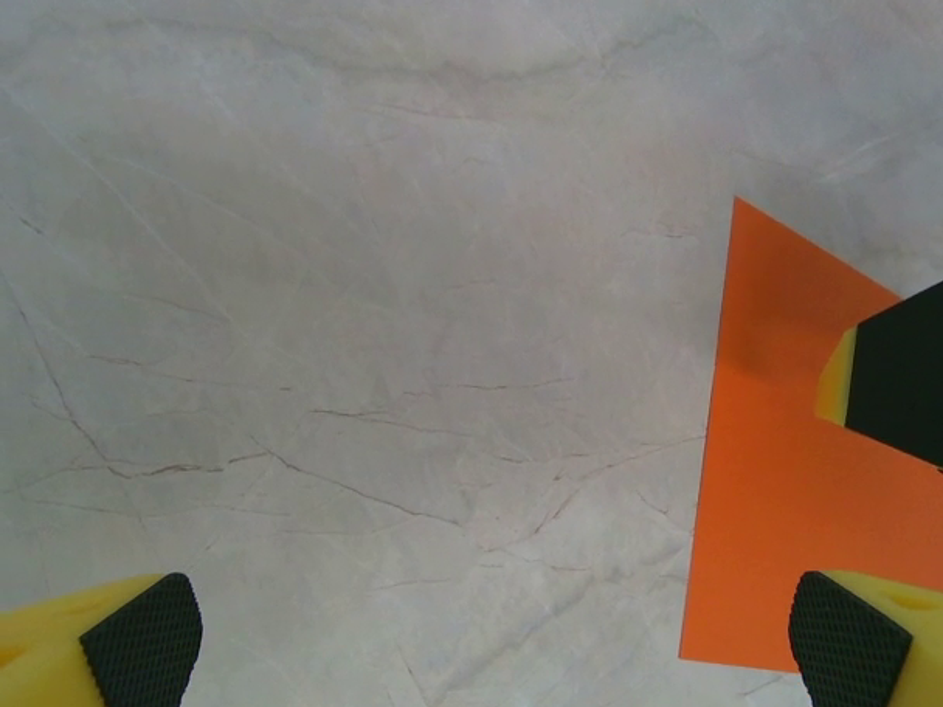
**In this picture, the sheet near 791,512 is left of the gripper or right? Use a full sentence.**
The lateral correction needed for the sheet near 791,512 is to the right.

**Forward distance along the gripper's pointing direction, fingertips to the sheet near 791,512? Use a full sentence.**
Only counting the approach direction, the sheet near 791,512 is forward of the fingertip plane by 13.7 centimeters.

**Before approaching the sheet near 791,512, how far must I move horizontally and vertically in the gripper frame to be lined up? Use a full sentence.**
The alignment correction needed for the sheet near 791,512 in the tool frame is 12.9 centimeters to the right and 9.3 centimeters down.

